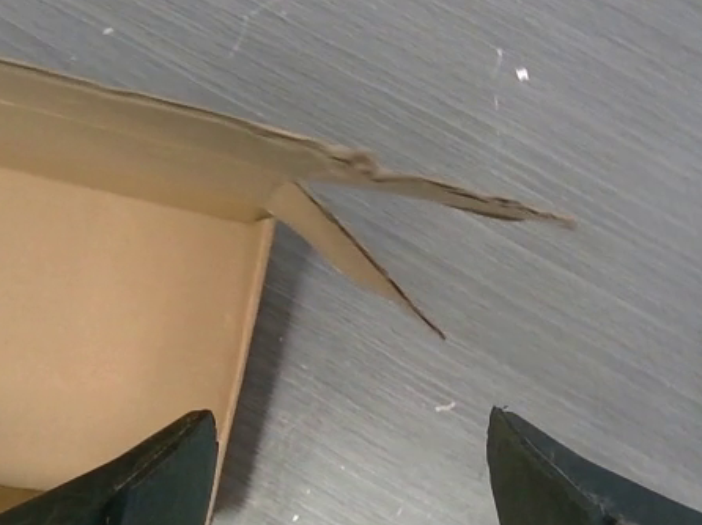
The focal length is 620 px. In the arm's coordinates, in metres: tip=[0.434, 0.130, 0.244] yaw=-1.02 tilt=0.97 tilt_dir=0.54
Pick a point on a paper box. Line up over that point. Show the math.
Paper box: at (68, 231)
Going straight down, the gripper lands at: (349, 409)
Error right in the picture: about -0.156 m
Error up in the picture: about 0.100 m
Picture right, in the arm's axes = (cos(yaw), sin(yaw)) = (cos(-1.02), sin(-1.02)) = (0.523, -0.852)
Picture up, in the arm's axes = (-sin(yaw), cos(yaw)) = (0.852, 0.523)
Move = error right * picture right + error up * picture up = -0.156 * (0.523, -0.852) + 0.100 * (0.852, 0.523) = (0.004, 0.185) m
New position = tip + move = (0.434, 0.130) + (0.004, 0.185) = (0.438, 0.315) m
Distance to move = sqrt(0.004^2 + 0.185^2) = 0.185 m
Already lined up (within 0.02 m)? 0.185 >= 0.02, so no
